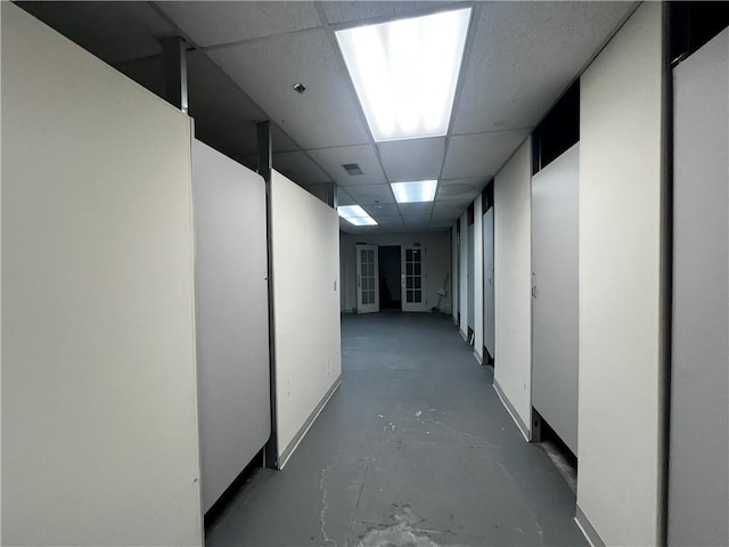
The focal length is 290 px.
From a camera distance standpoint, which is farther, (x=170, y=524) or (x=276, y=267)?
(x=276, y=267)

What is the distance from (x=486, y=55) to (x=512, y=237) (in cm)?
183

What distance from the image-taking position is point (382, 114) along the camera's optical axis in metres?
2.05

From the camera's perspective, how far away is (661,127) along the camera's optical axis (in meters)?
1.07

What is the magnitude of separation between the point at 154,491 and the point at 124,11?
6.27 ft

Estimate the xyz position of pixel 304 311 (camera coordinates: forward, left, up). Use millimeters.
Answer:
(2658, 544, -347)

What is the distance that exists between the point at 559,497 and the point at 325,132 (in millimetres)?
2937

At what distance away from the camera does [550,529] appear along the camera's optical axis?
1576 millimetres

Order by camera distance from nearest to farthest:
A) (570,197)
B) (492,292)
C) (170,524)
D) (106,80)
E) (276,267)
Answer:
(106,80) < (170,524) < (570,197) < (276,267) < (492,292)

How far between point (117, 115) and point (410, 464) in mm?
2533

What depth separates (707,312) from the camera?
3.02ft

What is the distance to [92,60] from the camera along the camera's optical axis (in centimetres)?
94

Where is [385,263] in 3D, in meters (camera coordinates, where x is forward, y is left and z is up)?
(11.88, -0.86, 0.39)

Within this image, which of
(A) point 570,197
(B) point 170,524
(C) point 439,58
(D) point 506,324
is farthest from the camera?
(D) point 506,324

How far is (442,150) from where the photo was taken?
105 inches

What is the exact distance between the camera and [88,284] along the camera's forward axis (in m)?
0.92

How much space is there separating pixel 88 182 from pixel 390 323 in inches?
273

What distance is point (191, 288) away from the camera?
1.35 metres

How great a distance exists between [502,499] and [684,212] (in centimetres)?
179

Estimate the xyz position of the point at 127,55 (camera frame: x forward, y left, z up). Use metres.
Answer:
(1.43, 1.17, 1.07)

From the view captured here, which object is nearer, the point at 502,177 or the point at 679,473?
the point at 679,473

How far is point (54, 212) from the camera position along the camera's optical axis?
0.83 meters

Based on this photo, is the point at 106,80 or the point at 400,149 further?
the point at 400,149
